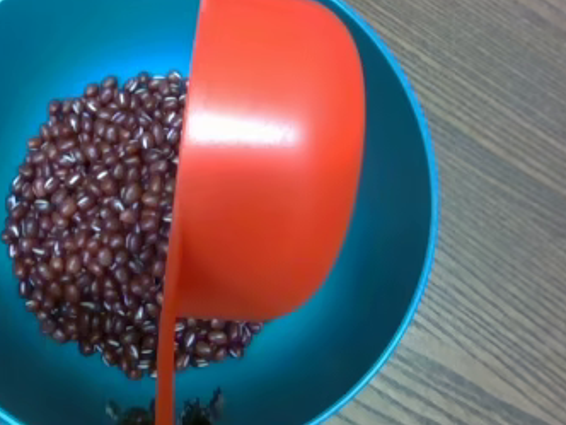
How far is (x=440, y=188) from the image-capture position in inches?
11.65

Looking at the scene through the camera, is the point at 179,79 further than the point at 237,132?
Yes

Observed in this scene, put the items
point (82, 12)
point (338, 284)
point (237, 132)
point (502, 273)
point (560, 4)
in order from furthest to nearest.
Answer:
point (560, 4) → point (502, 273) → point (338, 284) → point (82, 12) → point (237, 132)

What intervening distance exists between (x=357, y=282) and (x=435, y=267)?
9.5cm

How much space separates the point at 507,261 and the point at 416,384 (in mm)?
76

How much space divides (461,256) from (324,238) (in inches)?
7.78

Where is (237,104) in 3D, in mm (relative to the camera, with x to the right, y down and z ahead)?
(-8, -19, 101)

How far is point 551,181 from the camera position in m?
0.308

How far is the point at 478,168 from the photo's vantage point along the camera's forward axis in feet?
0.991

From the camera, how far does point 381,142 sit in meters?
0.200

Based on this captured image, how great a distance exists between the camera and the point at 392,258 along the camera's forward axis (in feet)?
0.624

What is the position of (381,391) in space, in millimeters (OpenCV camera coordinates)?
(45, 84, 269)

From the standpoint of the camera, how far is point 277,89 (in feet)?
0.339

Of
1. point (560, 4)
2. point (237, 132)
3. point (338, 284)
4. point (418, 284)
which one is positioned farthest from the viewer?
point (560, 4)

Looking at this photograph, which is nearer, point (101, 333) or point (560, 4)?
point (101, 333)

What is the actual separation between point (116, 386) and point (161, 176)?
0.081 m

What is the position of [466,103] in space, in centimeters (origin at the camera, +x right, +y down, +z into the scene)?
(9.2, -5.6, 30.9)

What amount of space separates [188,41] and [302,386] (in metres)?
0.138

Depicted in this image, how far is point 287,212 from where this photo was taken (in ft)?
0.342

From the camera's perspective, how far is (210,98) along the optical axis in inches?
3.92

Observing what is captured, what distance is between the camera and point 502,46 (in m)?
0.320

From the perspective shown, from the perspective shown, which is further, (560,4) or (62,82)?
(560,4)

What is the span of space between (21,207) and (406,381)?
0.191 m
